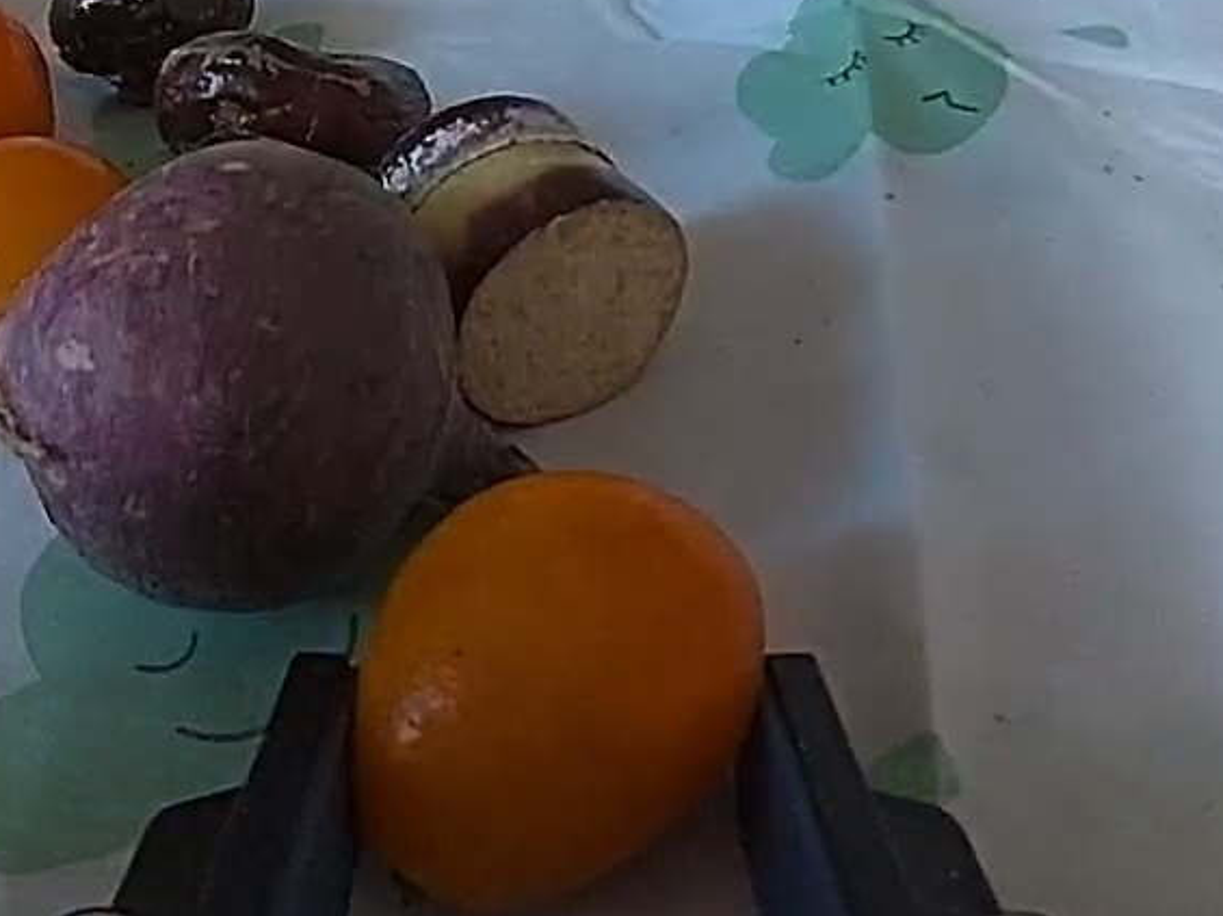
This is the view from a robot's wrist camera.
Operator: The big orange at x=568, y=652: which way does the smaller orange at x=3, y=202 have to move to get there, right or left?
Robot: Right
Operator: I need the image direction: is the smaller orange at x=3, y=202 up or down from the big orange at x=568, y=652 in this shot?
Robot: Up
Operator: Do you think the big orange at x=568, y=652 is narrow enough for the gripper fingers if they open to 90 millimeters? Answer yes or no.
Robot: Yes
